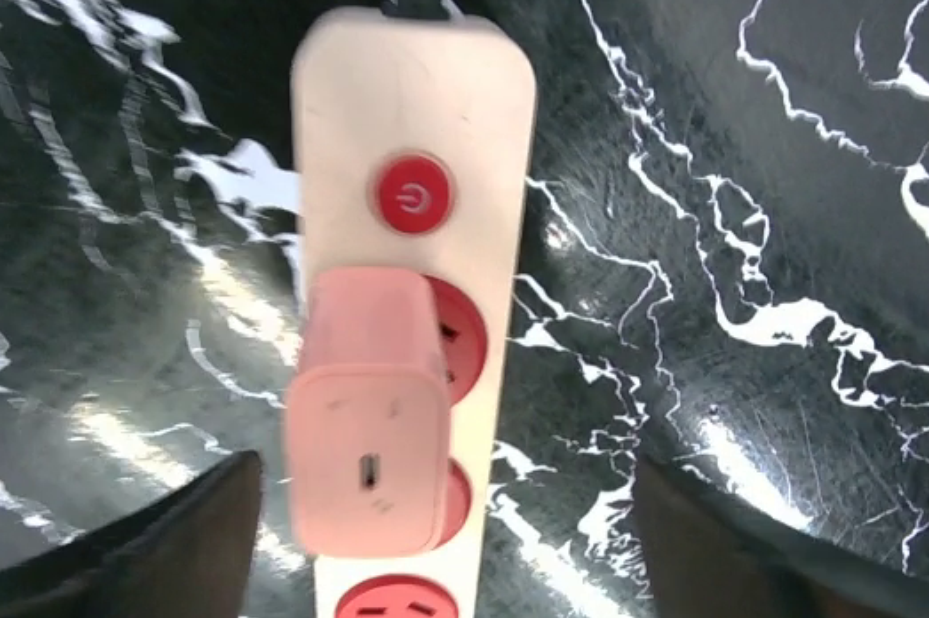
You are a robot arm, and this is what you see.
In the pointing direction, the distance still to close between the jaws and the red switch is 0.038 m.
